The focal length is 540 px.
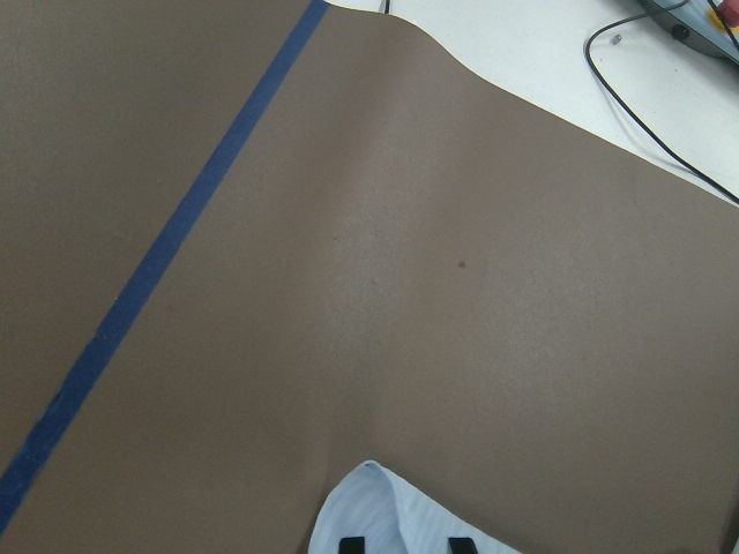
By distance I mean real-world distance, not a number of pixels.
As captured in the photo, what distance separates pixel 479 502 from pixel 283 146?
0.178 m

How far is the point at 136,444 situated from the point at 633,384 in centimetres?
21.6

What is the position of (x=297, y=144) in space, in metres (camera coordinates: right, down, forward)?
(-0.035, -0.064, 0.255)

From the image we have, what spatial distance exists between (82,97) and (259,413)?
0.160 metres

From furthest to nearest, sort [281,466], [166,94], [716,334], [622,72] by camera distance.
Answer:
[622,72] → [716,334] → [166,94] → [281,466]

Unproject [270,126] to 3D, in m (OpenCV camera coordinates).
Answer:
(-0.047, -0.073, 0.256)

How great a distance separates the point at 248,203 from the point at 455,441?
13.5 centimetres

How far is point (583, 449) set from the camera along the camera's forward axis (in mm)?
234

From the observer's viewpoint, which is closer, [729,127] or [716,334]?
[716,334]

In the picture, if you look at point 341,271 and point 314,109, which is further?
point 314,109

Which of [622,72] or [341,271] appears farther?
[622,72]

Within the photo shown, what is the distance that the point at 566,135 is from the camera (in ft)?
0.997

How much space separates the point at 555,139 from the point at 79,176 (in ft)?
0.789

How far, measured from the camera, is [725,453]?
251 millimetres

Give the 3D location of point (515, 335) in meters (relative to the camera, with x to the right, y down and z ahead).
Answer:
(0.067, 0.025, 0.247)

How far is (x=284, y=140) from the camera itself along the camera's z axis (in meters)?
0.254

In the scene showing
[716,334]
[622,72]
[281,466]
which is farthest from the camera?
[622,72]

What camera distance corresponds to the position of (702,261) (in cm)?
29.4

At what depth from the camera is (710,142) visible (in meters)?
0.497

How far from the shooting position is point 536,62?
47.8 centimetres

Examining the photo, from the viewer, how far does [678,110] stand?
502mm

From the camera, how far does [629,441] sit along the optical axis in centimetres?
24.1

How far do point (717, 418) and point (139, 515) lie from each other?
0.258 metres
